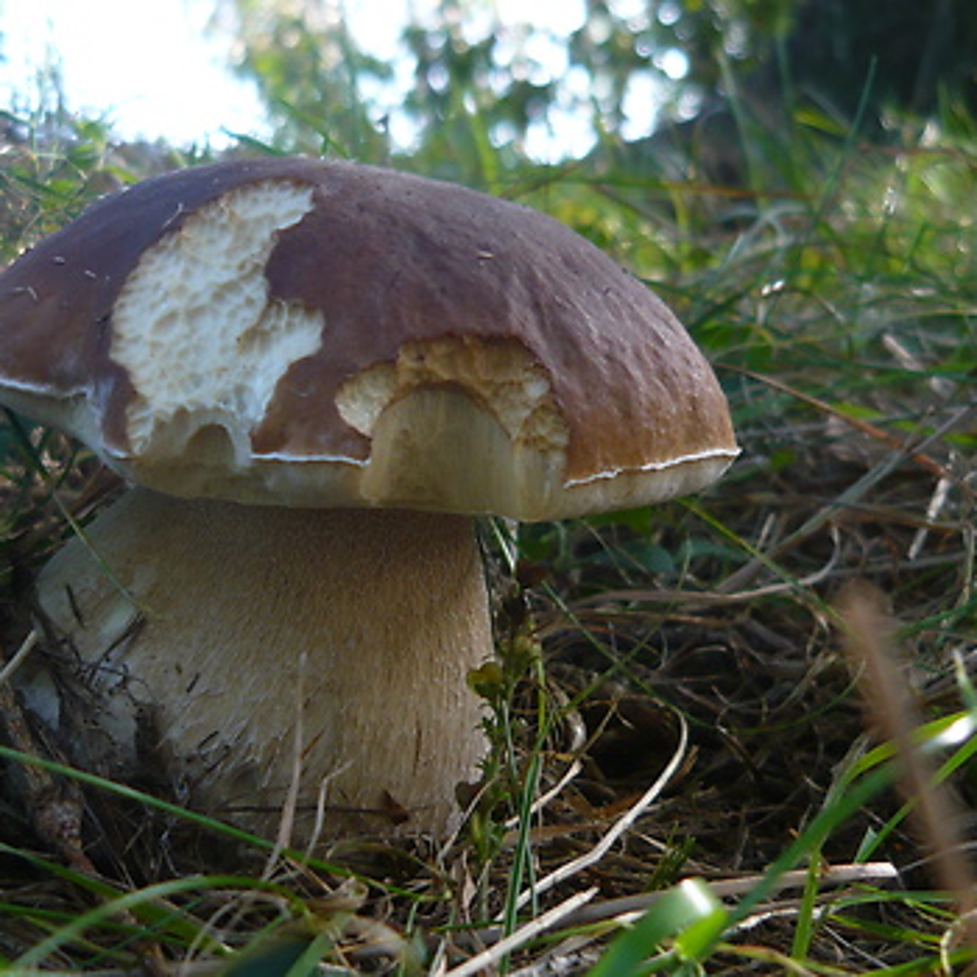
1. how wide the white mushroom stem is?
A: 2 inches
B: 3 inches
B: 3 inches
